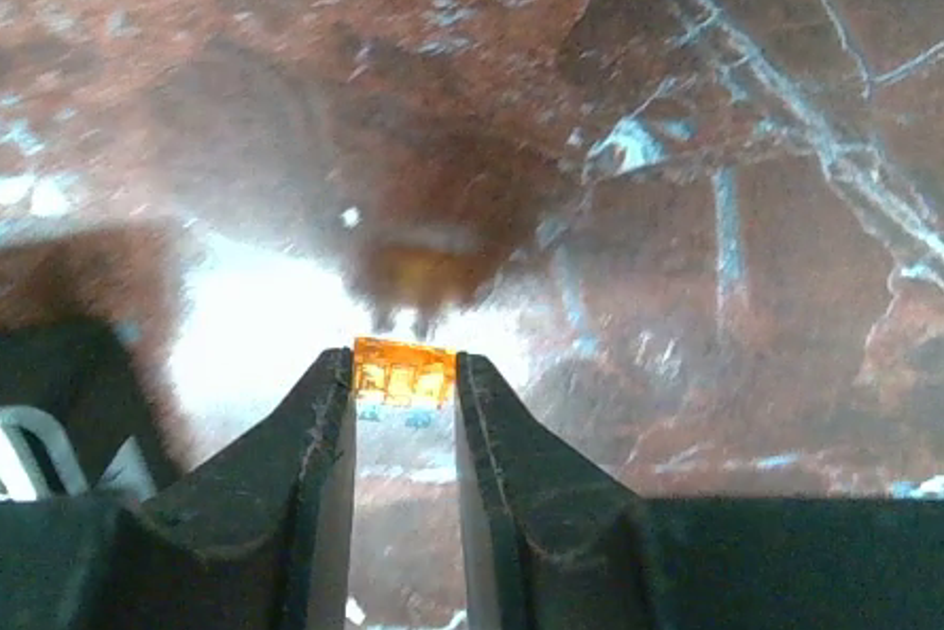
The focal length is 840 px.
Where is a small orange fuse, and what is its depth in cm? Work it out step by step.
Location: (393, 372)
Edge pixels: (400, 403), (406, 344)
Apparent span = √((406 - 400)² + (403 - 344)²) = 59 px
Physical span ≈ 1.0 cm
Depth = focal length · physical span / apparent span = 840 · 1.0 / 59 = 14.2 cm
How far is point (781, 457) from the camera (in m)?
0.174
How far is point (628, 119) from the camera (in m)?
0.143
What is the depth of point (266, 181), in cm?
15.1
